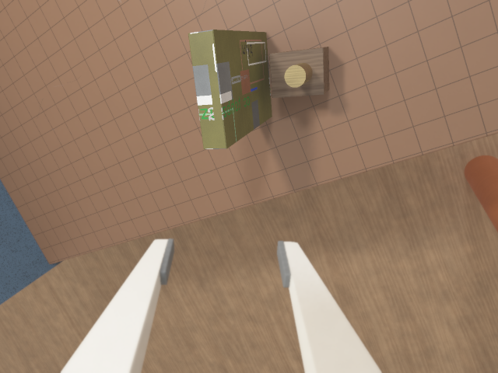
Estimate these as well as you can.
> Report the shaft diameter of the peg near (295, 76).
approximately 2.3 cm
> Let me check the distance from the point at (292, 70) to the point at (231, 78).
approximately 7.1 cm
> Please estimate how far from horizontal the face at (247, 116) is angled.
approximately 90 deg
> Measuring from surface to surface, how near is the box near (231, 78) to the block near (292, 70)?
approximately 1.5 cm
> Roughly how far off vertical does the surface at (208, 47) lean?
approximately 90 deg
